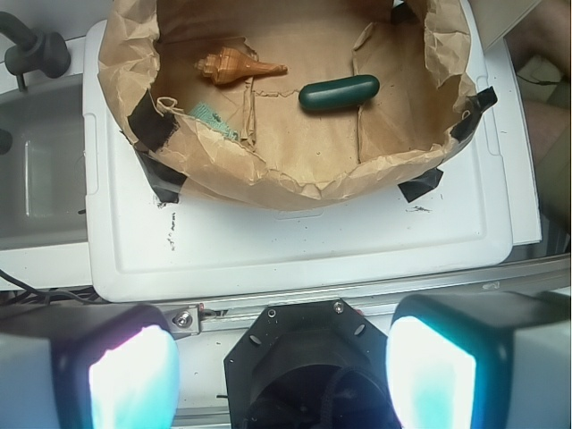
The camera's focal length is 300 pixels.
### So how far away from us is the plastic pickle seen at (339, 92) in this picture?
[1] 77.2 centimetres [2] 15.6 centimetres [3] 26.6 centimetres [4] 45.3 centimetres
3

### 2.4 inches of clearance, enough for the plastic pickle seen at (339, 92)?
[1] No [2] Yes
2

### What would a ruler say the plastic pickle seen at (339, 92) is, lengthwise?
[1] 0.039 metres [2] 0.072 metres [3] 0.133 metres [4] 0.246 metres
2

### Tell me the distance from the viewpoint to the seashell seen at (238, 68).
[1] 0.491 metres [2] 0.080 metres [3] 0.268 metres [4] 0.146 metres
3

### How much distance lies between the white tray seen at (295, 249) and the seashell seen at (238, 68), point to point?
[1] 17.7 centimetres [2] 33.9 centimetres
1

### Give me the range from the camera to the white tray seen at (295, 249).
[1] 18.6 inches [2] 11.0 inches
2

